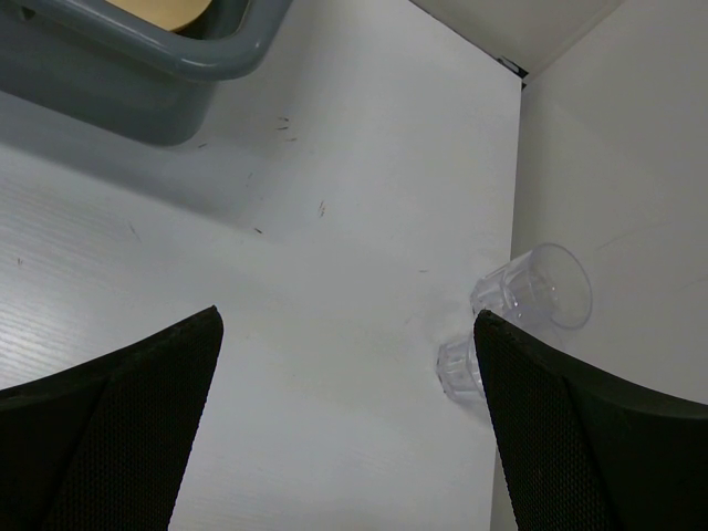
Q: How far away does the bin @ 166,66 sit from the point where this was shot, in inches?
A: around 9.3 in
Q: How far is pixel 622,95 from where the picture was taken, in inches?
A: around 19.0 in
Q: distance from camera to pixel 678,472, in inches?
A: around 2.1 in
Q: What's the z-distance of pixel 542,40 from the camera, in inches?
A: around 24.7 in
